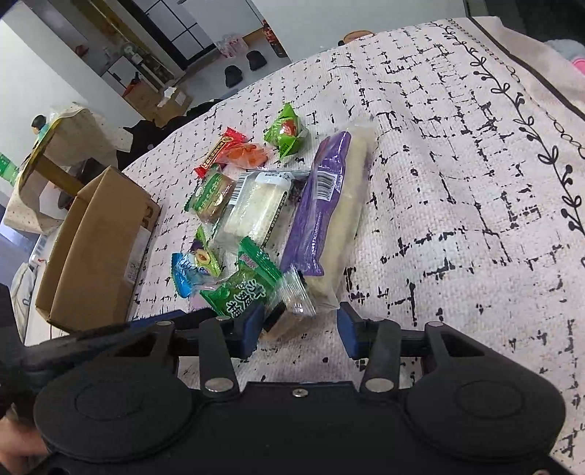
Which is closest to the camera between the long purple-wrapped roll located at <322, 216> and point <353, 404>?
point <353, 404>
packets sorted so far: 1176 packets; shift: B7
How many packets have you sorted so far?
1176 packets
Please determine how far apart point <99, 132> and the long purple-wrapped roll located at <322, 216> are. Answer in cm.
114.9 centimetres
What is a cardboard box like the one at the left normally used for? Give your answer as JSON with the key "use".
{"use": "storing or carrying things"}
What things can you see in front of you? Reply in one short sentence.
I can see a pile of small wrapped packets, a long purple package and a cardboard box on a white patterned cloth, with my black gripper in front.
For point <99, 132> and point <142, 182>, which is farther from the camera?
point <99, 132>
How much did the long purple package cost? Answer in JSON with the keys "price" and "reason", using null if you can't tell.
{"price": null, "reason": "I can't tell what it cost from a photo"}
